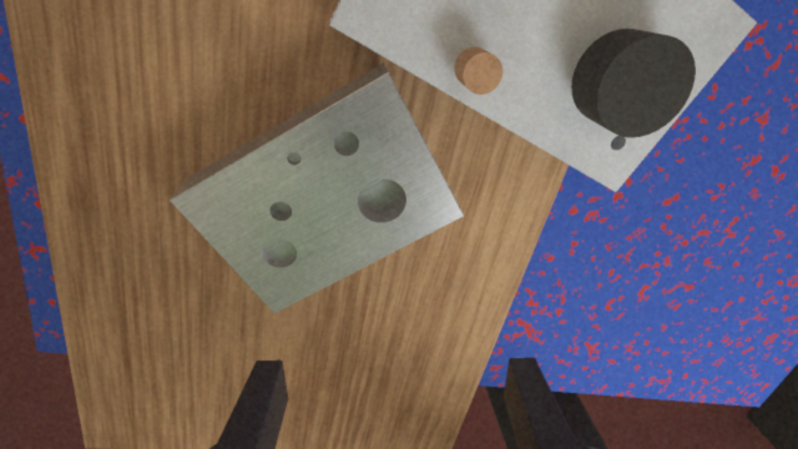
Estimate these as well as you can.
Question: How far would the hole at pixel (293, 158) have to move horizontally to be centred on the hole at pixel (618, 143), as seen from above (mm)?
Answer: 179

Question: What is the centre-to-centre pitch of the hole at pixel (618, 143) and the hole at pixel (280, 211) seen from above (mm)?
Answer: 191

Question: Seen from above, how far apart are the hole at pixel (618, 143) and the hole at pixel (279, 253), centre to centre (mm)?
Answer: 201

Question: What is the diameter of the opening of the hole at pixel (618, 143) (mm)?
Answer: 9

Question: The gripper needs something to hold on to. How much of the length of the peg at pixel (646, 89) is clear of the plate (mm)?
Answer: 27

